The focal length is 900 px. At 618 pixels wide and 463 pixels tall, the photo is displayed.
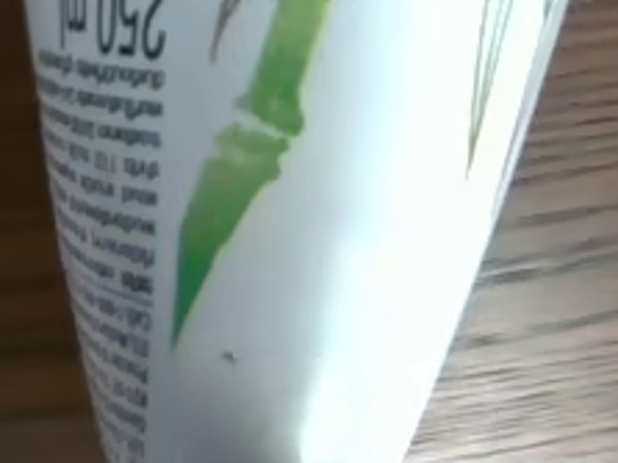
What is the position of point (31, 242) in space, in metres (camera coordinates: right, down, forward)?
(-0.037, 0.002, 0.116)

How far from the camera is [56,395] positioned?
0.408ft

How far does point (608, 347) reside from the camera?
149 millimetres

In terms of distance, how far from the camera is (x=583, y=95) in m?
0.132

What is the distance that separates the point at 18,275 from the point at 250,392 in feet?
0.231

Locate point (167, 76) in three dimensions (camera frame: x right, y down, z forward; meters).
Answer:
(-0.008, -0.009, 0.052)

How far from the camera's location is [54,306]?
12.0 cm

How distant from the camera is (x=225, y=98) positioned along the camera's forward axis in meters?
0.052

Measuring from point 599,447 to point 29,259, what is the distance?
0.099 meters

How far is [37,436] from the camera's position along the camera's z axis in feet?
0.412

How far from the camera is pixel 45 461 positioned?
127 millimetres

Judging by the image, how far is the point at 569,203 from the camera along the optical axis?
13.8 cm

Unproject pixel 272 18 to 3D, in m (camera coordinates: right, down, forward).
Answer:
(-0.002, -0.012, 0.051)

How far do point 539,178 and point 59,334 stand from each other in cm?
7.2

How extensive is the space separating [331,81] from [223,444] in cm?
2.4

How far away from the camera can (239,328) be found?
5.5cm
